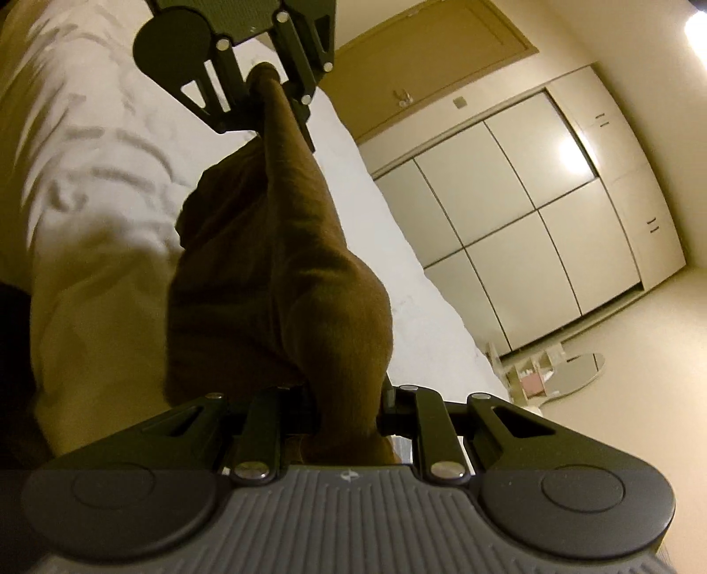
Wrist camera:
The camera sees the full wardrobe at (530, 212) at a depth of 2.46 meters.
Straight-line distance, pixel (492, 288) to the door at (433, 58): 2.21 meters.
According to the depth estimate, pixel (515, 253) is 2.59 meters from the camera.
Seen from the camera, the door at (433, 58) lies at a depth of 2.26 meters.
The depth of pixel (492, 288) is 2.74 meters.
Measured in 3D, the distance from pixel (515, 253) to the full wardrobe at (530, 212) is 0.39 meters.
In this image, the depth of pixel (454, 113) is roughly 2.39 meters.
